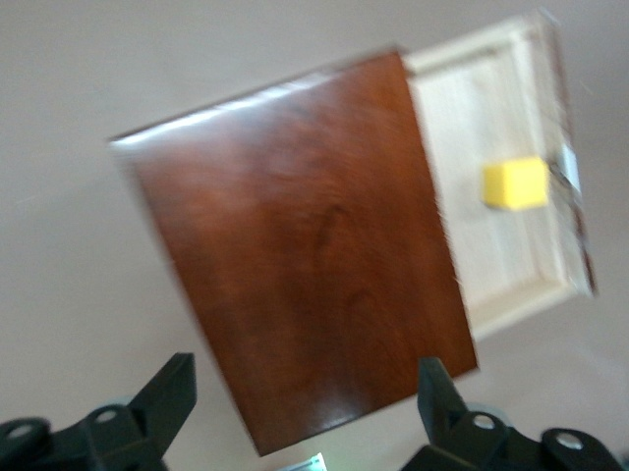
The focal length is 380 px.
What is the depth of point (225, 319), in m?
0.358
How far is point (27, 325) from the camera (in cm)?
53.1
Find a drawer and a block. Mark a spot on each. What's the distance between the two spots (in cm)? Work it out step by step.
Drawer: pixel (491, 129), depth ≈ 46.0 cm
Block: pixel (514, 184), depth ≈ 43.5 cm
Offset in the image plane ≈ 7.3 cm
Depth offset = 46.0 − 43.5 = 2.5 cm
Total distance = √(offset in the image plane² + depth offset²) = √(7.3² + 2.5²) = 7.7 cm
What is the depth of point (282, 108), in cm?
32.4
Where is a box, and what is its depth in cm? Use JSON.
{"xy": [305, 245], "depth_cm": 35.4}
